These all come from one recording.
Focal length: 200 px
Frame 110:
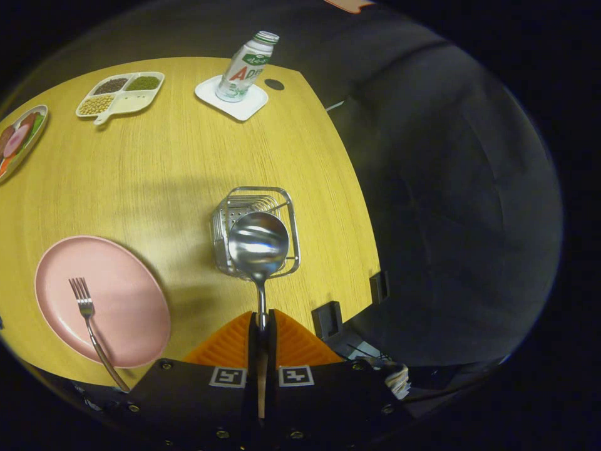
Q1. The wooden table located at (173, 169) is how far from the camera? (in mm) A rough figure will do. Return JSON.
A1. {"result_mm": 248}

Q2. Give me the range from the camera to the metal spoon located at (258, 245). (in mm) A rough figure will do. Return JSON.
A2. {"result_mm": 131}

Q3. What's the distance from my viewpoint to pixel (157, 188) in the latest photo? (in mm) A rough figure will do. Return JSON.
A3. {"result_mm": 230}

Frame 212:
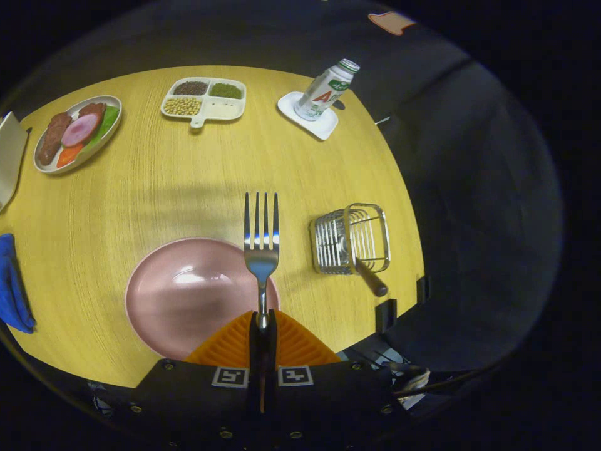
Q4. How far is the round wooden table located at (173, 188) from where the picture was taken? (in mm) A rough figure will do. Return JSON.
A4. {"result_mm": 251}

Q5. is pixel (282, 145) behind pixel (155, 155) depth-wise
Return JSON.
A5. {"result": true}

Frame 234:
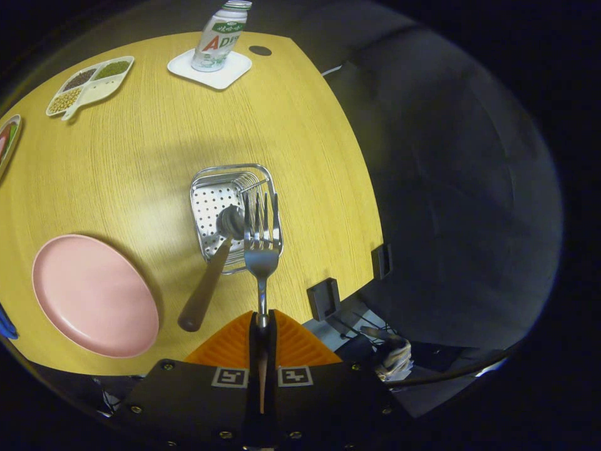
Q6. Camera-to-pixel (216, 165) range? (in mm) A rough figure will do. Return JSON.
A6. {"result_mm": 255}

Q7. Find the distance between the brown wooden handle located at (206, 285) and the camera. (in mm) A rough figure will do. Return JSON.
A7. {"result_mm": 120}

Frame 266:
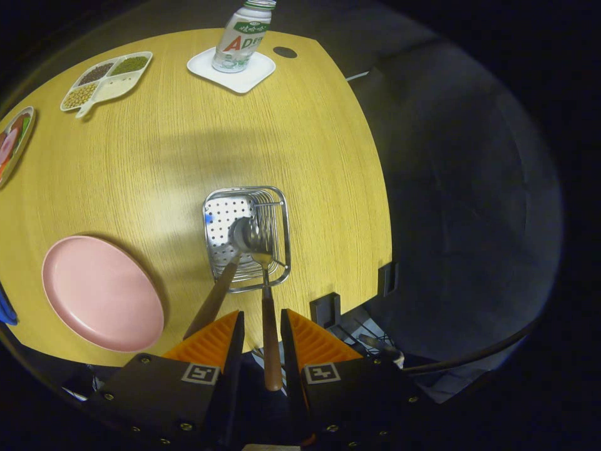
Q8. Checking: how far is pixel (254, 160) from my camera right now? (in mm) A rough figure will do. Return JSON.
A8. {"result_mm": 274}

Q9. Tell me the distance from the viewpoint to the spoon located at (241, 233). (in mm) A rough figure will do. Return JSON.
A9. {"result_mm": 239}

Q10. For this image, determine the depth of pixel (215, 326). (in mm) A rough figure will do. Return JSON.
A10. {"result_mm": 104}

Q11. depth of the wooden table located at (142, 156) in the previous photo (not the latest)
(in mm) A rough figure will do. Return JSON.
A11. {"result_mm": 199}

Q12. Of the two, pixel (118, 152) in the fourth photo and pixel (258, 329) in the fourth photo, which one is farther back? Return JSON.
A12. {"result": "pixel (258, 329) in the fourth photo"}

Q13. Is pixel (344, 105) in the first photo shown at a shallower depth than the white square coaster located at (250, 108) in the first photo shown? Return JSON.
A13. {"result": false}

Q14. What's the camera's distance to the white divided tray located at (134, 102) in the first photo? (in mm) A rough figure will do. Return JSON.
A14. {"result_mm": 207}

